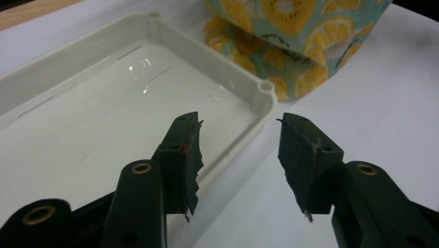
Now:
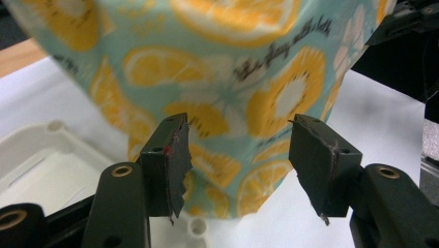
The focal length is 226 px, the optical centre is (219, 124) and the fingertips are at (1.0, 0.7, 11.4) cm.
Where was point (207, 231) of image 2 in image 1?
[273, 90]
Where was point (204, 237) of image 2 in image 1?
[271, 93]
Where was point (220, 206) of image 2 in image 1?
[279, 90]
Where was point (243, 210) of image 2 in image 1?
[301, 91]
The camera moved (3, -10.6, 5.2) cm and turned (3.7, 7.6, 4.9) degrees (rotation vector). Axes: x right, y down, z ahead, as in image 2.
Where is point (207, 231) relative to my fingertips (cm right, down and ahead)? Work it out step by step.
Same point in image 1: (273, 90)
Lens distortion: small
With the camera's turn undone = (273, 90) rotated by (-3.7, -7.6, -4.9) degrees = (239, 102)
Shift in y = 102 − 231 = -129 px
Pixels from centre = 102 − 124 = -22 px
Depth = (focal length × move down − pixels from centre × move ahead) ÷ shift = (226 × (-10.6) − (-22) × 5.2) ÷ (-129) = (-2395.6 − (-114.4)) ÷ (-129) = -2281.2 ÷ (-129) = 17.7 cm
Right of the camera ≈ -1.0 cm
Down from the camera ≈ 8.6 cm
Offset = (right, down, depth) − fingertips = (-1.0, 8.6, 17.7) − (1.0, 0.7, 11.4) = (-2.0, 7.9, 6.3) cm
If I closed now, would that point be between the fingertips? no
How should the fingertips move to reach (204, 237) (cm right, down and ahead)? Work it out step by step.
Same point in image 1: (271, 93)
Lens distortion: small
With the camera's turn undone = (271, 93) rotated by (-3.7, -7.6, -4.9) degrees = (238, 105)
Shift in y = 105 − 237 = -132 px
Pixels from centre = 105 − 124 = -19 px
Depth = (focal length × move down − pixels from centre × move ahead) ÷ shift = (226 × (-10.6) − (-19) × 5.2) ÷ (-132) = (-2395.6 − (-98.8)) ÷ (-132) = -2296.8 ÷ (-132) = 17.4 cm
Right of the camera = (x − centre x) × depth ÷ focal length = (204 − 219) × 17.4 ÷ 226 = -1.2 cm
Down from the camera = (y − centre y) × depth ÷ focal length = (237 − 124) × 17.4 ÷ 226 = 8.7 cm
Offset = (right, down, depth) − fingertips = (-1.2, 8.7, 17.4) − (1.0, 0.7, 11.4) = (-2.2, 8.0, 6.0) cm
If I closed now, would that point be between the fingertips? no
